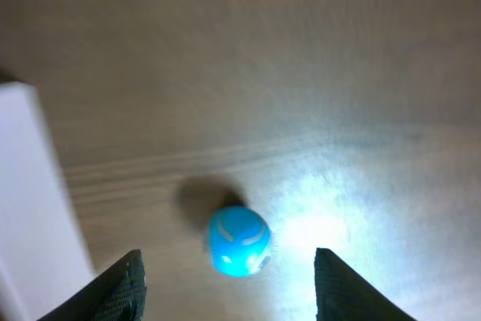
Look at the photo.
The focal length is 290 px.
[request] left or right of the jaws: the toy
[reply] Right
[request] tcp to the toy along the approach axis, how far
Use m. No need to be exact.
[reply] 0.12 meters
